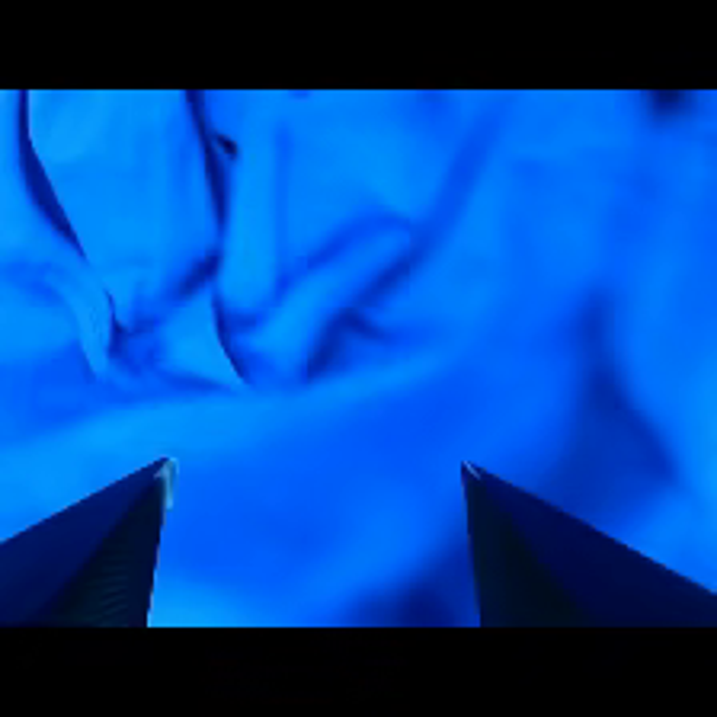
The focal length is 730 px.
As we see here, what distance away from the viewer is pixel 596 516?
25.8cm

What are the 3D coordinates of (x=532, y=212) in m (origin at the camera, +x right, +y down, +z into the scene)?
(0.073, -0.061, 0.242)

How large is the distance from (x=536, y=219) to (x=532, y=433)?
0.074 metres

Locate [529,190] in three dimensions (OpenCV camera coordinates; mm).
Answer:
(71, -68, 240)

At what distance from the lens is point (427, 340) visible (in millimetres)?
266

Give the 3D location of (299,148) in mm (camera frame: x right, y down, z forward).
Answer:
(-4, -90, 264)

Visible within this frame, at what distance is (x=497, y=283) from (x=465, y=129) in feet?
0.170

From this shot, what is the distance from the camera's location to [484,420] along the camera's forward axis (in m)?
0.265

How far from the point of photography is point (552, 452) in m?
0.259

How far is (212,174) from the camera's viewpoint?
0.274 m

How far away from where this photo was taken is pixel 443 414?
27.0 centimetres

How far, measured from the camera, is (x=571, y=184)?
235 mm

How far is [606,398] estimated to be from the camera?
0.248 m

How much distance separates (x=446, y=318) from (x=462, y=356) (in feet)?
0.049

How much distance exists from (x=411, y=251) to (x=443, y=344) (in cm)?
3.5

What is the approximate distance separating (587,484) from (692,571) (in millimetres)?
44

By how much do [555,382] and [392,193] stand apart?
87mm

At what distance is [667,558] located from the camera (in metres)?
0.252
